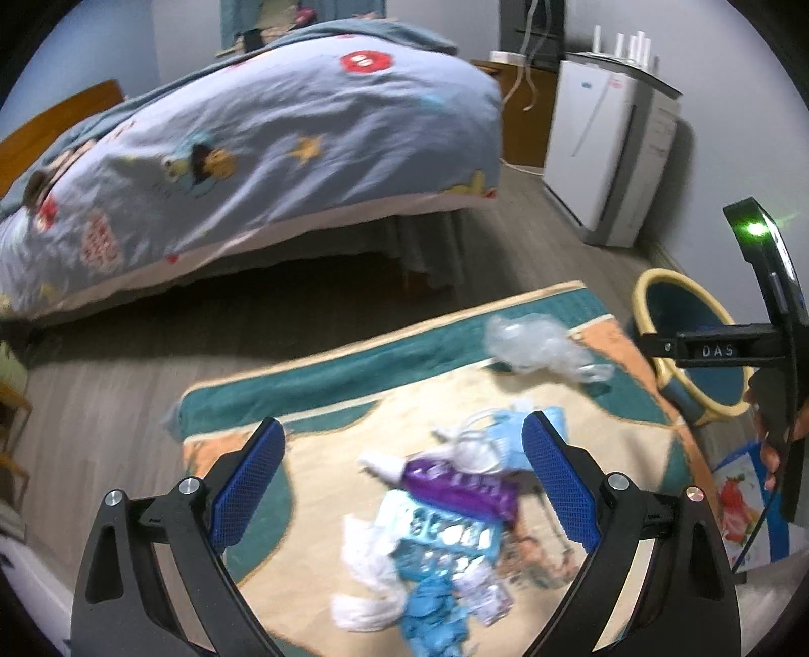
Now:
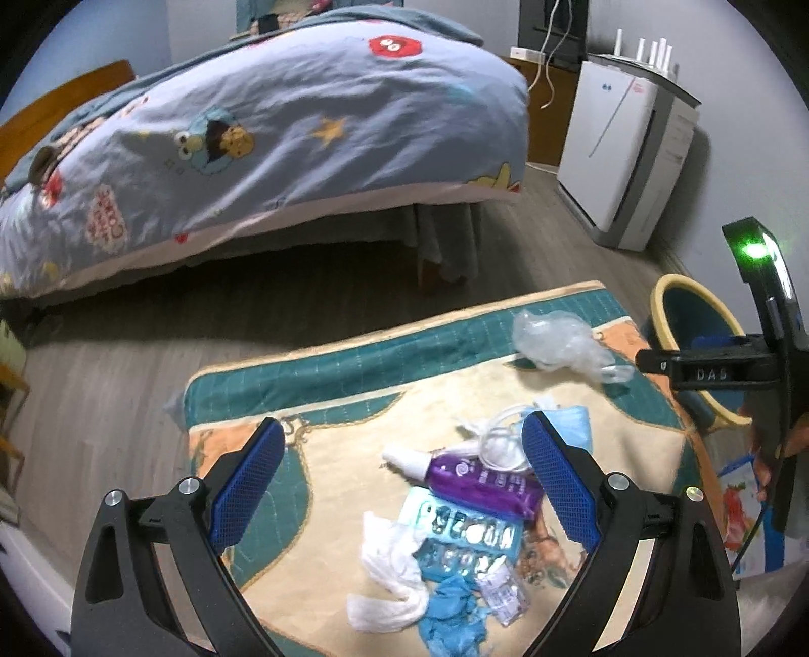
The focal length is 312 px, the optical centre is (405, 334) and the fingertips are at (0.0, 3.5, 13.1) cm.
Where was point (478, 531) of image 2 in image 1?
[456, 533]
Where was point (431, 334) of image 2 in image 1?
[407, 343]
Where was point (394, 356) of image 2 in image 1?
[372, 365]
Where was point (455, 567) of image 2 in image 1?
[434, 568]
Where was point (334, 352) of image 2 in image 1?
[315, 363]
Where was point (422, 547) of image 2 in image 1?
[399, 547]
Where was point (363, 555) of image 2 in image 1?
[344, 556]
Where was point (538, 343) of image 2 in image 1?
[511, 347]
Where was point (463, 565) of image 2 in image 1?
[441, 565]
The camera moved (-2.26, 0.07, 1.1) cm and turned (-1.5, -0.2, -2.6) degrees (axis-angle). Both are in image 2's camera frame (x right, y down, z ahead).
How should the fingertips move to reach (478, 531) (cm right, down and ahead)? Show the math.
Same point in image 1: (456, 533)
Lens distortion: too large to triangulate
Estimated depth ≈ 19.6 cm
Right of the camera ≈ 5.5 cm
Down from the camera ≈ 14.9 cm
From the fingertips = (right, down, depth) - fingertips = (5.5, 14.9, 19.6) - (0.0, 3.5, 13.1) = (5.5, 11.4, 6.5) cm
Would the fingertips close on that exact spot? no
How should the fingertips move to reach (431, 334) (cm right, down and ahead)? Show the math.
Same point in image 1: (407, 343)
Lens distortion: small
Corrected for the turn = (407, 343) rotated by (1.5, 0.2, 2.6) degrees = (408, 335)
Parallax in x = 408 - 431 = -23 px
Pixels from centre = 408 - 405 = 3 px
Depth = (focal length · move right - pixels from centre · move ahead) / parallax = (312 · (-2.26) - 3 · 1.1) / (-23) = (-705.12 - 3.3) / (-23) = -708.42 / (-23) = 30.8 cm
Right of the camera = (x - centre x) · depth / focal length = (431 - 405) · 30.8 / 312 = 2.6 cm
Down from the camera = (y - centre y) · depth / focal length = (334 - 334) · 30.8 / 312 = 0.0 cm
From the fingertips = (right, down, depth) - fingertips = (2.6, 0.0, 30.8) - (0.0, 3.5, 13.1) = (2.6, -3.5, 17.7) cm
Would the fingertips close on that exact spot? no
